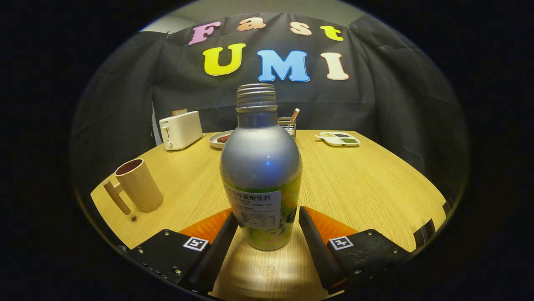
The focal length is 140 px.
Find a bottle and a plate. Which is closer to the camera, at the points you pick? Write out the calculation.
Bottle: at (262, 167), depth ≈ 8.3 cm
Plate: at (214, 143), depth ≈ 47.6 cm
Compare the depths: 8.3 < 47.6
Closer to the camera: bottle
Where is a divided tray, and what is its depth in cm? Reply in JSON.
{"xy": [338, 139], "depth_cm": 47.7}
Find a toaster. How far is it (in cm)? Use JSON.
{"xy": [180, 129], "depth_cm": 49.0}
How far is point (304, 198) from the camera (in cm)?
22.2
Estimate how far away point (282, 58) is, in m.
0.64
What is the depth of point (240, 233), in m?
0.16
